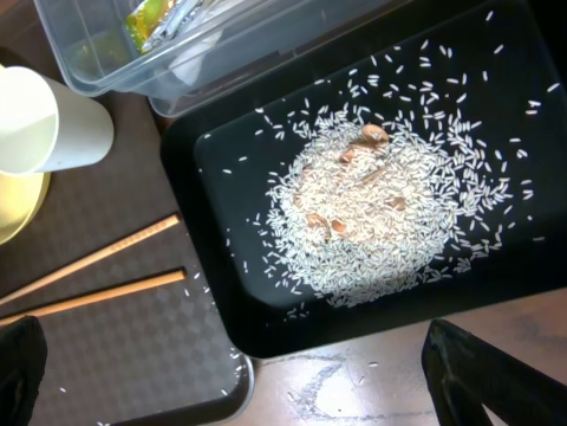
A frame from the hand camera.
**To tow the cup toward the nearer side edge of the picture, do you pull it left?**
yes

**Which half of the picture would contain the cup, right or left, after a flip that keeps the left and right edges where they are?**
left

